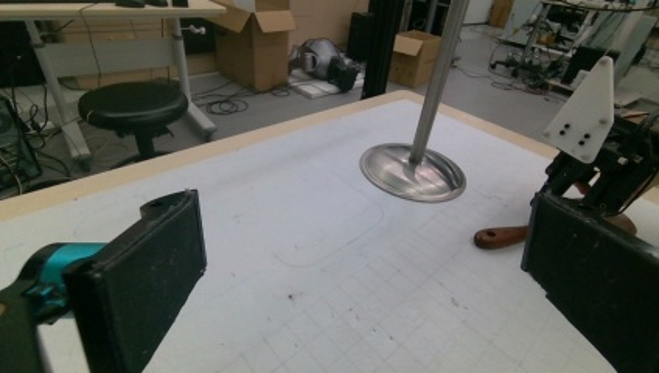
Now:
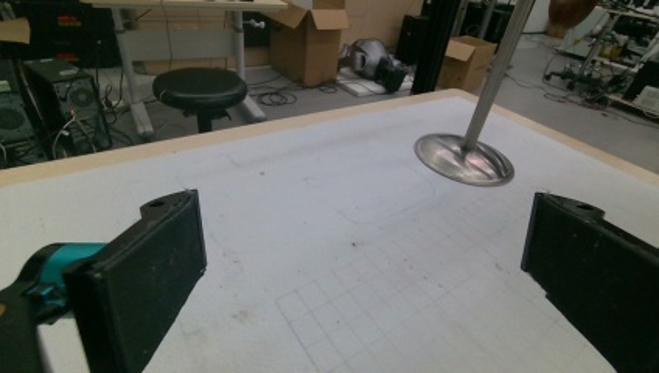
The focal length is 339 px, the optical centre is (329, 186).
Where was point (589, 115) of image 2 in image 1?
[534, 101]
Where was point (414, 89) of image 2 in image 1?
[365, 88]
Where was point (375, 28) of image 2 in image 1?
[323, 27]
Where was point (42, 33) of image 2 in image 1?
out of view
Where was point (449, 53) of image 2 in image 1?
[398, 49]
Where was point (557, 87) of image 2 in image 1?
[502, 76]
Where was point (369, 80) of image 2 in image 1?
[321, 80]
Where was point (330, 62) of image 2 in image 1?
[280, 65]
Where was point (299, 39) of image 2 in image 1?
[245, 43]
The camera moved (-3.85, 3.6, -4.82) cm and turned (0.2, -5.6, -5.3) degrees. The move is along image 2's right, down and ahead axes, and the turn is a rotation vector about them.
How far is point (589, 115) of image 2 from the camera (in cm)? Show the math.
Same point in image 1: (534, 101)
Lens distortion: small
With the camera's turn undone = (534, 101) rotated by (-0.2, 5.6, 5.3) degrees = (590, 119)
Shift in y = 119 − 115 = 4 px, too small to triangulate
Depth ≈ 265.5 cm
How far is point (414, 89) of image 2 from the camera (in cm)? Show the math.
Same point in image 1: (365, 88)
Lens distortion: small
With the camera's turn undone = (365, 88) rotated by (-0.2, 5.6, 5.3) degrees = (408, 93)
Shift in x = 408 − 414 = -6 px, too small to triangulate
Depth ≈ 159.7 cm
